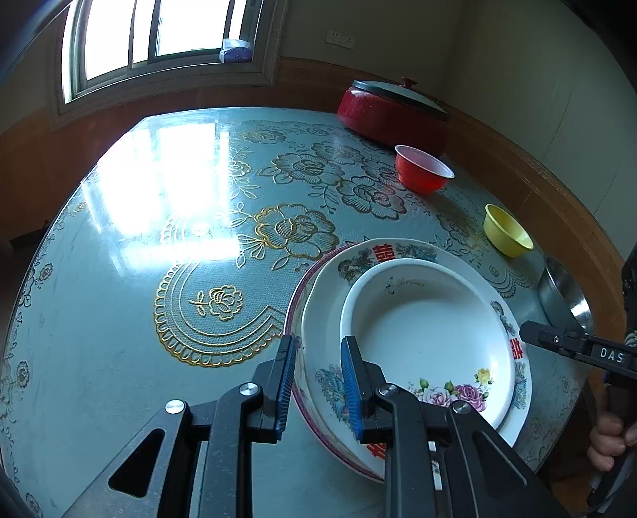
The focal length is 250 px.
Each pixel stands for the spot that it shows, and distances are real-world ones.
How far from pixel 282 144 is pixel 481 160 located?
132.7 centimetres

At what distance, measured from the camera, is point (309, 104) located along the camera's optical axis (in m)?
1.111

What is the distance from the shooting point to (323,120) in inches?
23.28

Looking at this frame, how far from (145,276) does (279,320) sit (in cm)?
12.9

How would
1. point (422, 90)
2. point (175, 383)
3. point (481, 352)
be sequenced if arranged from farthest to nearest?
point (422, 90)
point (481, 352)
point (175, 383)

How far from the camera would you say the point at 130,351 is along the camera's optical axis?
0.137 m

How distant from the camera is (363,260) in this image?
18.1 centimetres

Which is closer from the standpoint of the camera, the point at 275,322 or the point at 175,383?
the point at 175,383

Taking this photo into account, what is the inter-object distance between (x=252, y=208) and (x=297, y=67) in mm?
1220

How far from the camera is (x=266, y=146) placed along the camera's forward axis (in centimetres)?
39.3

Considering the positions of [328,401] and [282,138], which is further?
[282,138]

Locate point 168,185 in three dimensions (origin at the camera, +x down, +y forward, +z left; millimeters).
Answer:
(-126, 270, 202)

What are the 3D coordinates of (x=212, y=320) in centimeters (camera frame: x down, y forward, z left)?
(3.3, 17.2, 7.9)

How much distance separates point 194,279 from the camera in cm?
19.1

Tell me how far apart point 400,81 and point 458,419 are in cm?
169.3

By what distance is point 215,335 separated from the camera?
0.165m

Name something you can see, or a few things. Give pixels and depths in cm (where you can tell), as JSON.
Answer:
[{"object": "round table", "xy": [119, 318], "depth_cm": 14.9}, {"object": "window", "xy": [159, 36]}, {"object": "red lidded pot", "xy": [389, 111], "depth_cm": 45.7}]

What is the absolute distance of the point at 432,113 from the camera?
1.479 ft
